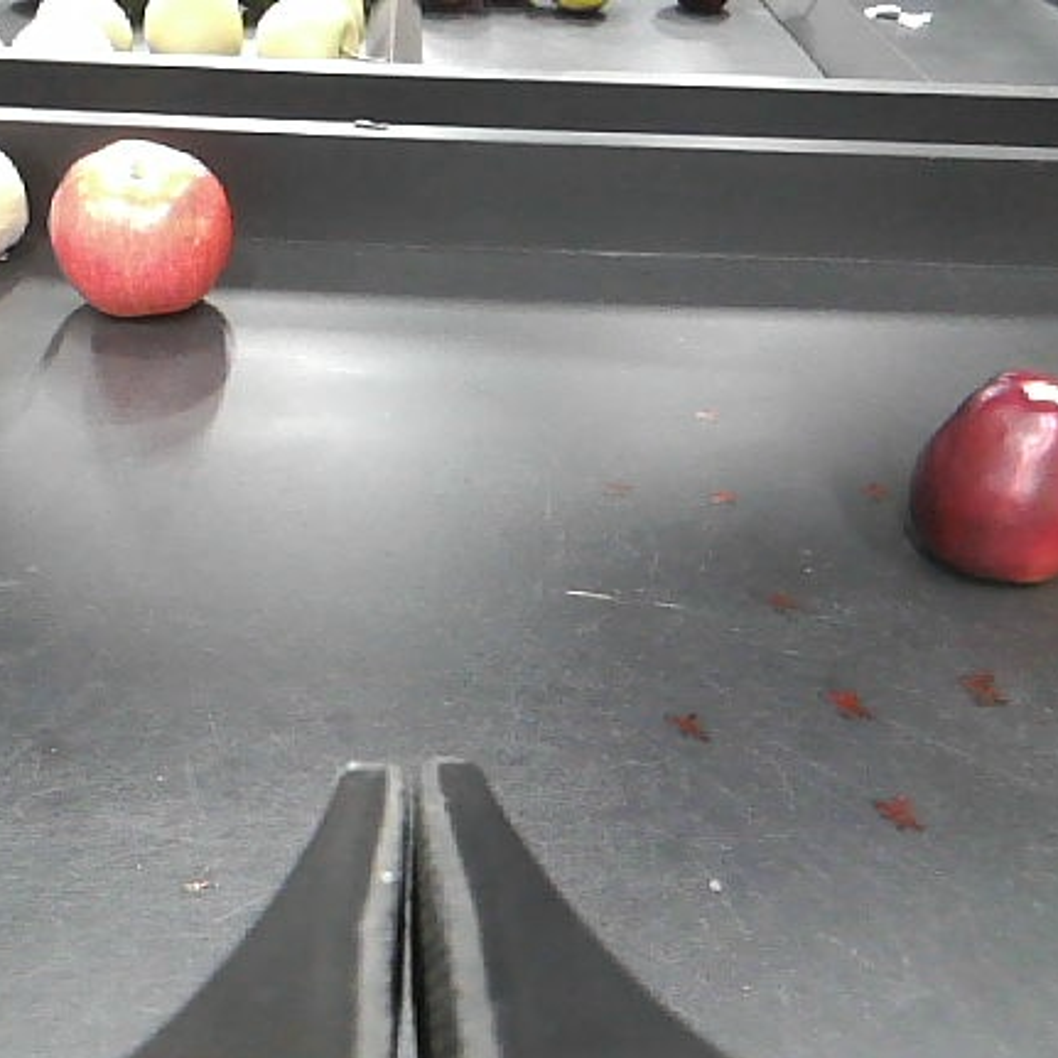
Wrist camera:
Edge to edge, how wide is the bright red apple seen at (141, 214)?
About 3.9 inches.
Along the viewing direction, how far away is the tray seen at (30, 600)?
About 19.6 inches.
